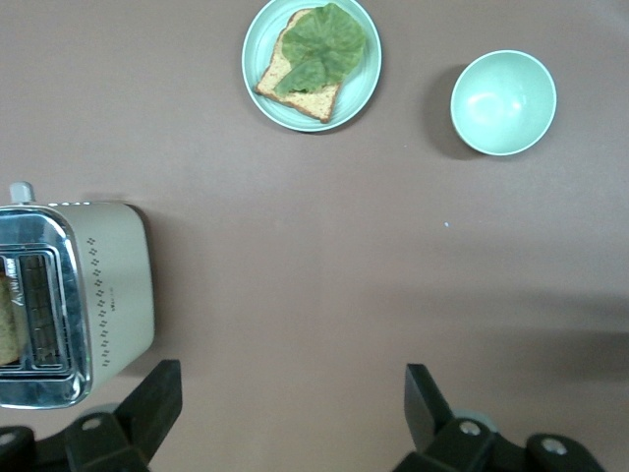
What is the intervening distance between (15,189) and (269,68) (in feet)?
1.221

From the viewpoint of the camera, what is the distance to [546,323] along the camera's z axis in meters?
0.580

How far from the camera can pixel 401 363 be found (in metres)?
0.604

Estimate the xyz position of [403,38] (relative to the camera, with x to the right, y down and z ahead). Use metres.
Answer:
(0.124, -0.292, 0.548)

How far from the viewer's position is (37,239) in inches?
17.16

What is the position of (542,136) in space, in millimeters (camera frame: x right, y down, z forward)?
(326, -151, 549)

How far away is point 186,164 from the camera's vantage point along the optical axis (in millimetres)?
593

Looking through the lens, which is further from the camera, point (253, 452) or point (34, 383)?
point (253, 452)

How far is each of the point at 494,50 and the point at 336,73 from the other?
230 mm

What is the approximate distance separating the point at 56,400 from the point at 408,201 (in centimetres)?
53.6

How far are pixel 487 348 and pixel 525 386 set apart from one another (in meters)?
0.086

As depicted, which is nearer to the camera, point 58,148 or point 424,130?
point 424,130

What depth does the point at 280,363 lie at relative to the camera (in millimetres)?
620

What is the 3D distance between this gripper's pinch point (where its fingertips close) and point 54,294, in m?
0.410

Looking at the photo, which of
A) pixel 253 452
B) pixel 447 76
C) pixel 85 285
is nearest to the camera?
pixel 85 285

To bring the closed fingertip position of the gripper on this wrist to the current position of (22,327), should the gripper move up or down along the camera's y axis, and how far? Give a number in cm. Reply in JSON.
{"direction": "down", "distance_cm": 4.4}

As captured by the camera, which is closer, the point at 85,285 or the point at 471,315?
the point at 85,285

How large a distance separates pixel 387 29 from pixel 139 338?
584mm

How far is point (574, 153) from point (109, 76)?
0.709m

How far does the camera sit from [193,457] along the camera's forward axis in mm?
652

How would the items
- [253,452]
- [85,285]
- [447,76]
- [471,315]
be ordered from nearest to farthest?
[85,285] → [447,76] → [471,315] → [253,452]

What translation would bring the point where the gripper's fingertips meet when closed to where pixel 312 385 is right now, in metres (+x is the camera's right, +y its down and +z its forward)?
(0.001, 0.175, 0.456)

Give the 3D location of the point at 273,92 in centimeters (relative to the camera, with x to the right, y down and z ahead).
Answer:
(-6.3, -21.1, 54.3)

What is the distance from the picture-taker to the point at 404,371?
1.987 feet

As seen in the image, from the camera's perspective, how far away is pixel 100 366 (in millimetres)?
476

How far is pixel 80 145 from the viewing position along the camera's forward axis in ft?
1.972

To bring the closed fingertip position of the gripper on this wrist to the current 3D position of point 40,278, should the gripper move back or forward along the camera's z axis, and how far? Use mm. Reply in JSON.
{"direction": "forward", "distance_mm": 283}
